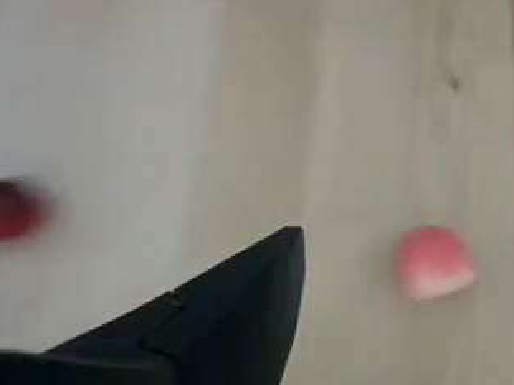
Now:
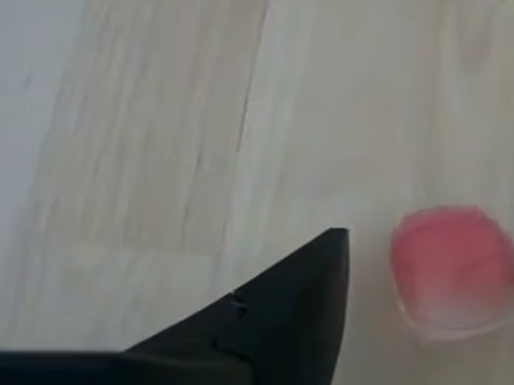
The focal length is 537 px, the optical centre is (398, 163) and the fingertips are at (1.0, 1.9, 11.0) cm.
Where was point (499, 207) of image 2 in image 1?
[457, 224]
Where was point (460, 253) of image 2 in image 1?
[436, 252]
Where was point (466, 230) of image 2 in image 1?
[439, 238]
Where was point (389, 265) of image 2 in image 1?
[393, 261]
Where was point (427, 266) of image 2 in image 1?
[417, 260]
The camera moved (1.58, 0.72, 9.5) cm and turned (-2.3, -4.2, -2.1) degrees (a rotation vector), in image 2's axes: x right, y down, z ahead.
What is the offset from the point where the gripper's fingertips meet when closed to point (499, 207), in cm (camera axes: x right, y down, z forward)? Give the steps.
Same point in image 1: (457, 224)
Lens distortion: small
With the camera's turn undone = (457, 224) rotated by (2.3, 4.2, 2.1) degrees = (495, 206)
Parallax in x = 495 - 499 = -4 px, too small to triangulate
Depth ≈ 13.5 cm
Right of the camera = (x - centre x) · depth / focal length = (499 - 398) · 13.5 / 537 = 2.5 cm
Down from the camera = (y - centre y) · depth / focal length = (207 - 163) · 13.5 / 537 = 1.1 cm
Offset = (right, down, depth) - fingertips = (2.5, 1.1, 13.5) - (1.0, 1.9, 11.0) = (1.5, -0.8, 2.5) cm
Between the fingers? no
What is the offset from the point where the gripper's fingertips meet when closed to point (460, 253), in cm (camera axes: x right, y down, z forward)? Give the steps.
Same point in image 1: (436, 252)
Lens distortion: small, but the shift is too small to rely on once the turn is undone
Depth ≈ 11.8 cm
Right of the camera = (x - centre x) · depth / focal length = (460 - 398) · 11.8 / 537 = 1.4 cm
Down from the camera = (y - centre y) · depth / focal length = (253 - 163) · 11.8 / 537 = 2.0 cm
Offset = (right, down, depth) - fingertips = (1.4, 2.0, 11.8) - (1.0, 1.9, 11.0) = (0.4, 0.1, 0.8) cm
Between the fingers? maybe
